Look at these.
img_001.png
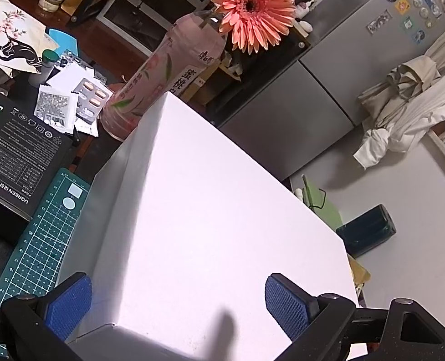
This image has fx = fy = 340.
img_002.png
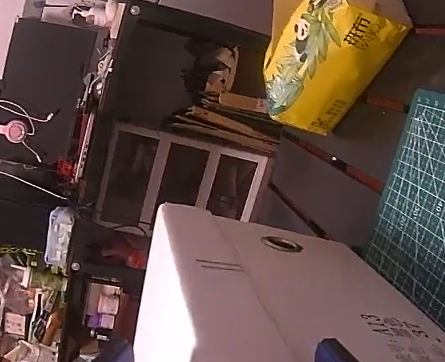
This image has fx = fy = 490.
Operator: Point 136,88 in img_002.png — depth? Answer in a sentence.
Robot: It's 81.2 in away.
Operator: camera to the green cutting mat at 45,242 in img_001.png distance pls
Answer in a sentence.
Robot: The green cutting mat at 45,242 in img_001.png sits about 9.8 in away.
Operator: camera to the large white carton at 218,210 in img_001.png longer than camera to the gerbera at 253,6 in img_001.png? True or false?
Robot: False
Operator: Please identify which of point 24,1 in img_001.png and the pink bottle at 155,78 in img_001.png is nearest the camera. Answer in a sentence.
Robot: The pink bottle at 155,78 in img_001.png is closest.
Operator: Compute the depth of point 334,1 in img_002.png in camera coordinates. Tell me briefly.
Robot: 13.0 in or so.
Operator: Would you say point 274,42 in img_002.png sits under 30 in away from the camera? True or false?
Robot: True
